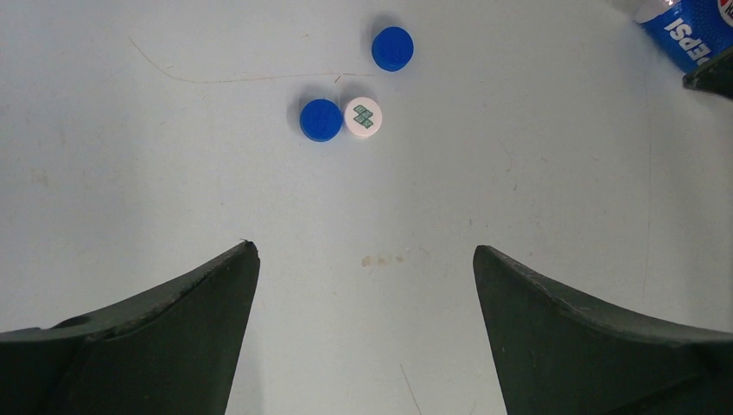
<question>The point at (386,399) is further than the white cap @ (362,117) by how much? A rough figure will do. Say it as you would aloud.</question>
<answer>forty-two millimetres</answer>
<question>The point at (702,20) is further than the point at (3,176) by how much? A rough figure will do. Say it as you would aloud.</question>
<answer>seventy-one millimetres</answer>
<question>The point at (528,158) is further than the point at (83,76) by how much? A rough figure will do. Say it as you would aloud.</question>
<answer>eighty-five millimetres</answer>
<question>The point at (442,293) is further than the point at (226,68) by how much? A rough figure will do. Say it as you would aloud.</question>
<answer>fifty-nine millimetres</answer>
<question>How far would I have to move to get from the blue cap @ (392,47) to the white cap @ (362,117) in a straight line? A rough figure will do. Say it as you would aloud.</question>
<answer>fifty-seven millimetres</answer>
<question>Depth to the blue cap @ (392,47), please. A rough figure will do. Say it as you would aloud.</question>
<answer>two hundred seventy-five millimetres</answer>
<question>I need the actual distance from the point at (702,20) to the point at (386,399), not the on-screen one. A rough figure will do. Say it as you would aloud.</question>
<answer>four hundred ten millimetres</answer>
